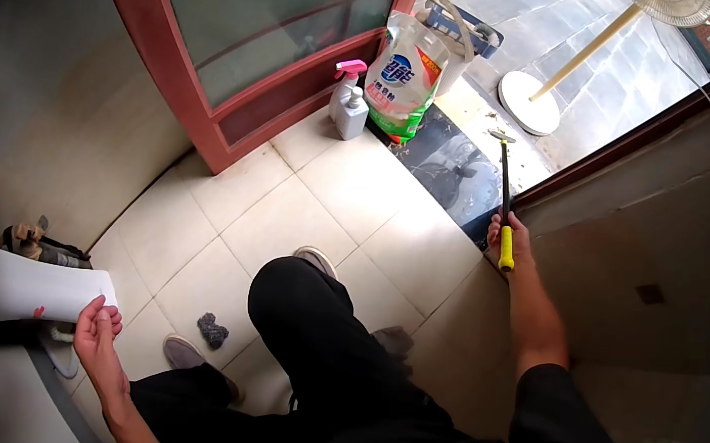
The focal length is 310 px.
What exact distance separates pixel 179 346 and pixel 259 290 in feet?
1.845

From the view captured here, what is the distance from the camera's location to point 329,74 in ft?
2.639

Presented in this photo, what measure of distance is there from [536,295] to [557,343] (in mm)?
109

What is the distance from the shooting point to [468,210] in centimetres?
100.0

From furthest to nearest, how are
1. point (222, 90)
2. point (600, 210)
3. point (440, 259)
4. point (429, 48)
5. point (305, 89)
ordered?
1. point (440, 259)
2. point (305, 89)
3. point (429, 48)
4. point (222, 90)
5. point (600, 210)

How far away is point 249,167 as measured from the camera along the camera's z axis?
0.931 meters

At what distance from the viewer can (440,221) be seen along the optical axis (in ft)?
3.164

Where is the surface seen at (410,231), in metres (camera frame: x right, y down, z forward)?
(0.170, 0.030, 0.947)

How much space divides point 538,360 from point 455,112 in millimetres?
974

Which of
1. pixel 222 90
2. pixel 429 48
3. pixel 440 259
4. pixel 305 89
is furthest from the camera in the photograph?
pixel 440 259

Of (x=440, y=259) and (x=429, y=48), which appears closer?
(x=429, y=48)

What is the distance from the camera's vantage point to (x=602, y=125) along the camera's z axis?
4.280 ft

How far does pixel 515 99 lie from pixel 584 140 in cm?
51.4

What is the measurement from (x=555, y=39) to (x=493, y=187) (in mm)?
1376

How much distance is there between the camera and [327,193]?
938 mm

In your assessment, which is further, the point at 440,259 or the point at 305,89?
the point at 440,259

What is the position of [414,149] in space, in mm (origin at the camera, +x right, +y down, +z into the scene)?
(199, -245, 1026)

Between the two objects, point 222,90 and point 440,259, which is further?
point 440,259

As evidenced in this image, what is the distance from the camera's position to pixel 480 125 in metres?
1.098

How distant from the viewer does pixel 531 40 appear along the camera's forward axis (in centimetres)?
135.3

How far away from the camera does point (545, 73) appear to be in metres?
1.272

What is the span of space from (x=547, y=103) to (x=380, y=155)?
0.903 meters

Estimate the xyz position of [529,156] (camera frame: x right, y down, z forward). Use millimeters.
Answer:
(692, -266, 1089)
